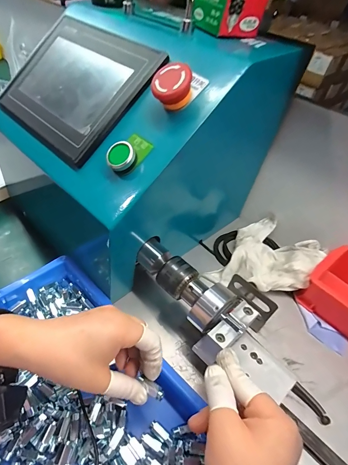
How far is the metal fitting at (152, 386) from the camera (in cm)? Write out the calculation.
Edges: (137, 378), (163, 396)
Physical size ≈ 3.0 cm
Size in the image = sqrt((163 - 137)^2 + (396 - 378)^2) = 32 px
Focal length ≈ 290 px
Distance from the camera = focal length * physical size / size in the image = 290 * 3.0 / 32 = 27.2 cm
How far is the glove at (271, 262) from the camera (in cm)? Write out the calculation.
Edges: (205, 273), (311, 273)
Physical size ≈ 15.6 cm
Size in the image = 311 - 205 = 106 px
Distance from the camera = focal length * physical size / size in the image = 290 * 15.6 / 106 = 42.7 cm
